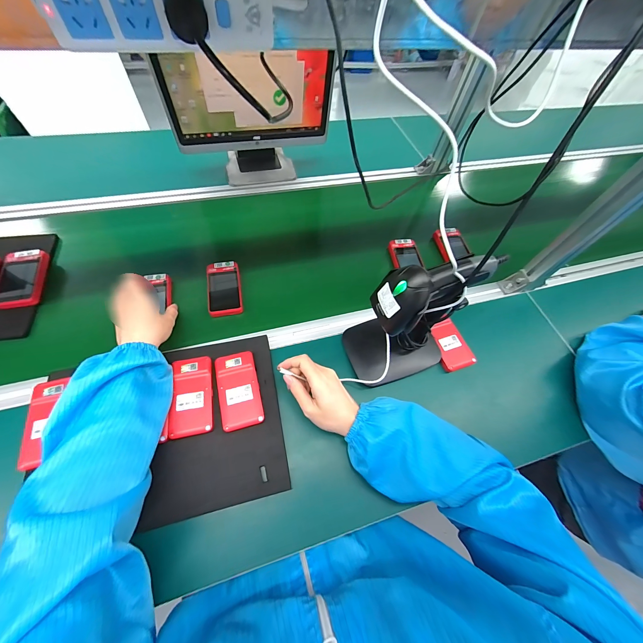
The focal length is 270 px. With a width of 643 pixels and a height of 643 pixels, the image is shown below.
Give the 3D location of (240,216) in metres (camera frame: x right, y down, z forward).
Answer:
(-0.280, -0.363, 0.950)

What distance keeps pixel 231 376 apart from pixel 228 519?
0.20 meters

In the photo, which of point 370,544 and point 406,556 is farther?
point 370,544

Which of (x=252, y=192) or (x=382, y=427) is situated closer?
(x=382, y=427)

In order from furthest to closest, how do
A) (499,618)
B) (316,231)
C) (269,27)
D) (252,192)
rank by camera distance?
(316,231), (252,192), (269,27), (499,618)

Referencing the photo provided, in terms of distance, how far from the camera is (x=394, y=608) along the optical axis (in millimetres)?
247

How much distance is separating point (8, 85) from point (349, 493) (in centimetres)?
216.2

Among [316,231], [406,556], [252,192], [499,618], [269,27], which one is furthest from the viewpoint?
[316,231]

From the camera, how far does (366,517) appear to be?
1.326 ft

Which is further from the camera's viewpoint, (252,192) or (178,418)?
(252,192)

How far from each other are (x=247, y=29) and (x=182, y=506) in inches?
21.57

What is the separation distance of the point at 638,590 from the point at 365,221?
1.75 m

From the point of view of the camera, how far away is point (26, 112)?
1.34 m

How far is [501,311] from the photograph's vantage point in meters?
0.67

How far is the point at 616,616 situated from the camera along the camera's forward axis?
21.5 cm

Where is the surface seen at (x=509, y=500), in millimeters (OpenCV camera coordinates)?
(233, 222, 341)

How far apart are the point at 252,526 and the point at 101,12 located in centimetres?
57.7

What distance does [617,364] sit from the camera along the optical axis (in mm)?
469

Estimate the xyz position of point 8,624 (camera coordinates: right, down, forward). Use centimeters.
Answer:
(-23.0, 22.3, 20.2)

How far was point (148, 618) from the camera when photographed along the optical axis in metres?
0.29

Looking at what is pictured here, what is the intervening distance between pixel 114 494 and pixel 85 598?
0.08 m

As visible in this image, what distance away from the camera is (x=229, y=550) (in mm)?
363

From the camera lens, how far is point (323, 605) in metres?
0.24
